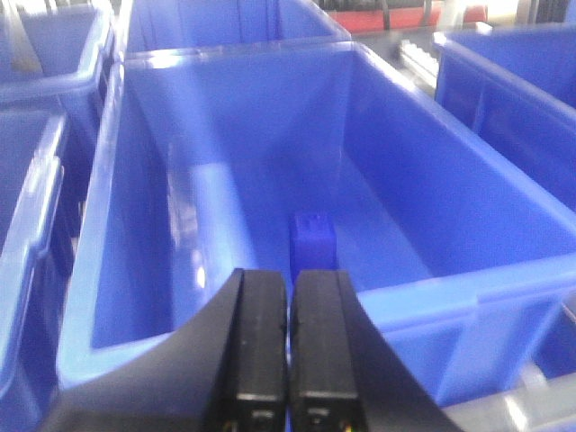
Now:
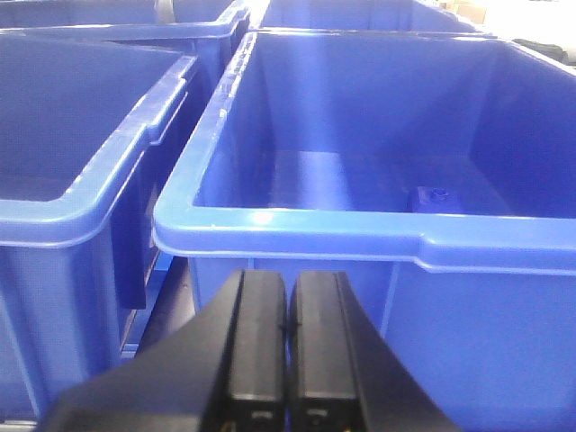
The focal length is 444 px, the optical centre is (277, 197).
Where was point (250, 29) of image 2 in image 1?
[116, 58]
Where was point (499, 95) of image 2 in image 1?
[359, 97]
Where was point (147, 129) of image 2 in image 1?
[31, 246]
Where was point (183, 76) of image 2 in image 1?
[55, 153]
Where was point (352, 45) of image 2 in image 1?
[221, 65]
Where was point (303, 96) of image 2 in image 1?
[184, 117]
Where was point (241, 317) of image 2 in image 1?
on the gripper
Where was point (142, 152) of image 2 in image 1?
[31, 272]
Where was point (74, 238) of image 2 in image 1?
out of view
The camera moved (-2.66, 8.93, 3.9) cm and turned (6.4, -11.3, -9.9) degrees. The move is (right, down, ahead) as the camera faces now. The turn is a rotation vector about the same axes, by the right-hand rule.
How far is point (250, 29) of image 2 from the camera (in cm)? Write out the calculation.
Match in image 1: (116, 58)
Lens distortion: small
With the camera's turn undone = (116, 58) rotated by (-6.4, 11.3, 9.9) degrees = (232, 99)
Parallax in y = 99 - 29 = 70 px
Pixels from centre = 99 - 197 = -98 px
Depth = (focal length * move down - pixels from centre * move ahead) / parallax = (444 * 8.93 - (-98) * 3.9) / 70 = (3964.92 - (-382.2)) / 70 = 4347.12 / 70 = 62.1 cm
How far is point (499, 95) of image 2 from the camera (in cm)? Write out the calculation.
Match in image 1: (359, 97)
Lens distortion: small
With the camera's turn undone = (359, 97) rotated by (-6.4, 11.3, 9.9) degrees = (464, 167)
Parallax in y = 167 - 95 = 72 px
Pixels from centre = 167 - 197 = -30 px
Depth = (focal length * move down - pixels from centre * move ahead) / parallax = (444 * 8.93 - (-30) * 3.9) / 72 = (3964.92 - (-117)) / 72 = 4081.92 / 72 = 56.7 cm
